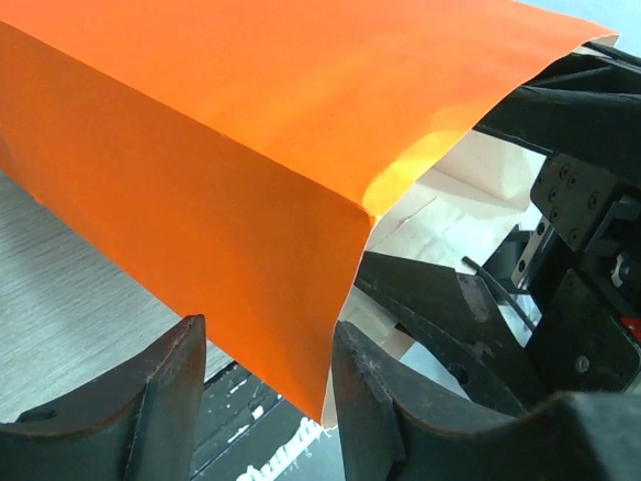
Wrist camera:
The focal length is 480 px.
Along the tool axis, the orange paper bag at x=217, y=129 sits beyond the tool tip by 24 millimeters.
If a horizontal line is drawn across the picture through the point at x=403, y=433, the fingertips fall above it.
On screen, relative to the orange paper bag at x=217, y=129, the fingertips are lower.
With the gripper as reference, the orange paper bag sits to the left.
